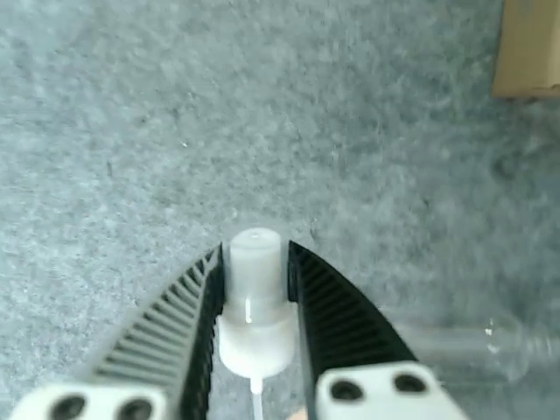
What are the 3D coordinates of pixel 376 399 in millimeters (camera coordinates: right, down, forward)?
(18, 34, 73)

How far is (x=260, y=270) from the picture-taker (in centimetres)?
12.5

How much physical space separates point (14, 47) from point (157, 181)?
0.359 ft

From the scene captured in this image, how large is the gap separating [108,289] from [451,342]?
0.734ft

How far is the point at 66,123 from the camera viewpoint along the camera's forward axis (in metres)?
0.235

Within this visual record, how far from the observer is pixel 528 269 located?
0.772 feet

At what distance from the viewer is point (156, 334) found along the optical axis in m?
0.094

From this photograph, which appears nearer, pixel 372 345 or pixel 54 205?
pixel 372 345

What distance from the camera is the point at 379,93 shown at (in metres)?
0.214

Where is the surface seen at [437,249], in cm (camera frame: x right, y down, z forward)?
(9.5, 2.0, 23.6)

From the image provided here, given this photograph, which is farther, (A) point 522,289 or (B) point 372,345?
(A) point 522,289

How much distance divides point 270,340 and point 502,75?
18.2cm

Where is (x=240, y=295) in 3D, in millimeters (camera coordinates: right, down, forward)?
(-12, 26, 127)

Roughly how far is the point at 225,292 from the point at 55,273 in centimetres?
18.6

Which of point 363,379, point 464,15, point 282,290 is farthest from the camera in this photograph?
point 464,15

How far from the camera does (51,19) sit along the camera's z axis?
219mm

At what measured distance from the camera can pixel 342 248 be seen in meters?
0.240

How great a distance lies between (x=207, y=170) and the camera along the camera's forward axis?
0.765 ft

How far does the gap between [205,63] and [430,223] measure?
6.16 inches

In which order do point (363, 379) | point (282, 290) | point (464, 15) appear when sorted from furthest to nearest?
point (464, 15) > point (282, 290) > point (363, 379)

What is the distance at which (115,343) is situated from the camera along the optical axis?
90 millimetres

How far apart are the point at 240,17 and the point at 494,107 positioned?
0.471ft

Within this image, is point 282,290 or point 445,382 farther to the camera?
point 445,382
